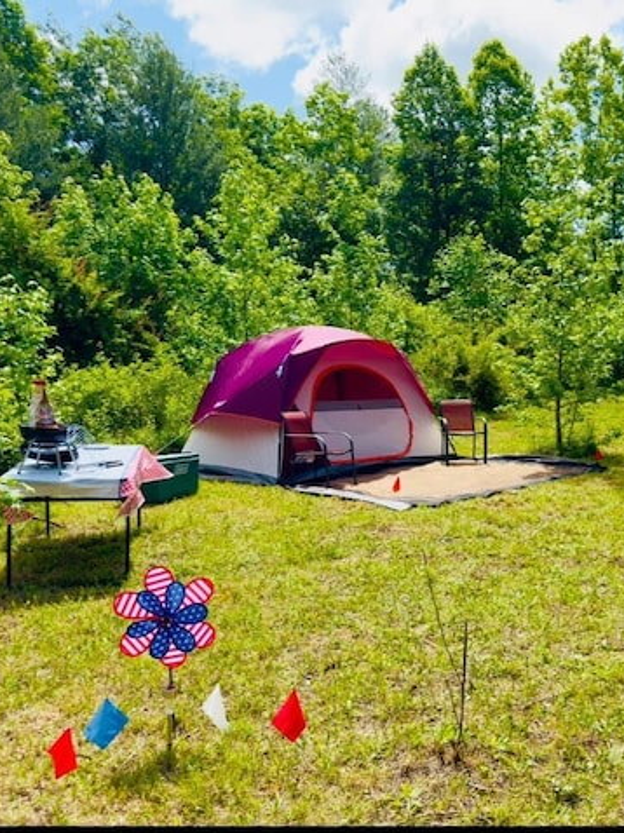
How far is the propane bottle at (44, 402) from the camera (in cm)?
537.5
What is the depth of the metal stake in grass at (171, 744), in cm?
302.3
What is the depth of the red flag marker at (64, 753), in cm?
281.1
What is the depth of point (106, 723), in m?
2.846
